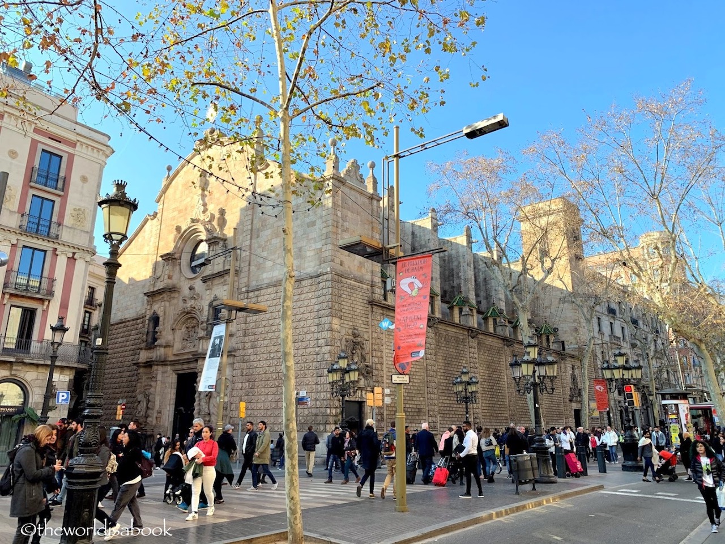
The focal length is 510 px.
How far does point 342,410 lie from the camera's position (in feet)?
58.3

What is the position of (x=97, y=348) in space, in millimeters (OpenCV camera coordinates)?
(-3231, 934, 6160)

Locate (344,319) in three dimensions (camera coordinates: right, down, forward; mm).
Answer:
(-753, 2021, 21359)

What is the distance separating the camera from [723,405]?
20062 mm

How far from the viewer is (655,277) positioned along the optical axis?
2262 centimetres

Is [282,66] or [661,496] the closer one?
[282,66]

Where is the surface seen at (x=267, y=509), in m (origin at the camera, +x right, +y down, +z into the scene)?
(-1.71, 4.29, 9.12)

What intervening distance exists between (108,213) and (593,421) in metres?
40.2

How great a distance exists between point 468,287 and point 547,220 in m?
12.3

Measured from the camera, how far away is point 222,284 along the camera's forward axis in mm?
25297

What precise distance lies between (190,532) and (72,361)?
2028 centimetres

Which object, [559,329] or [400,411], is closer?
[400,411]

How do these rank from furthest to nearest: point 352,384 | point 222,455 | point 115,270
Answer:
point 352,384
point 222,455
point 115,270

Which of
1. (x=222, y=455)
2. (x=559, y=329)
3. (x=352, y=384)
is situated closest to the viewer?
(x=222, y=455)

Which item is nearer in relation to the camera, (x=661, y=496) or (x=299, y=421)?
(x=661, y=496)

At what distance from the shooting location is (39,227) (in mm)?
24000

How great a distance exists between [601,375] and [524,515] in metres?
35.2

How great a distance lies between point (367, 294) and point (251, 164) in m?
15.0

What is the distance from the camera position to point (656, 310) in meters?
20.0

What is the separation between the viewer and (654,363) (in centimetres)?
5291

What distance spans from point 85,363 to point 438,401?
1753 centimetres

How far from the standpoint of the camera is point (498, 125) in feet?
27.9

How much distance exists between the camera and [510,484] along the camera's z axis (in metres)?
13.6
